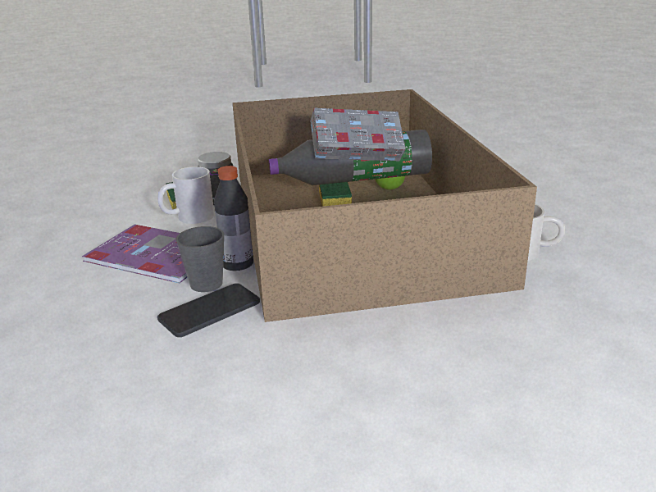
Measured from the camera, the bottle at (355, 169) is 1.23m away.
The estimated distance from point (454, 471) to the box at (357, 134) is 0.68m.
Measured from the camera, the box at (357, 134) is 1.19m away.
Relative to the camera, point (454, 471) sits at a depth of 0.68m.
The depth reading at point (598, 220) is 1.20m.
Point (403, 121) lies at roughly 1.47m from the camera.
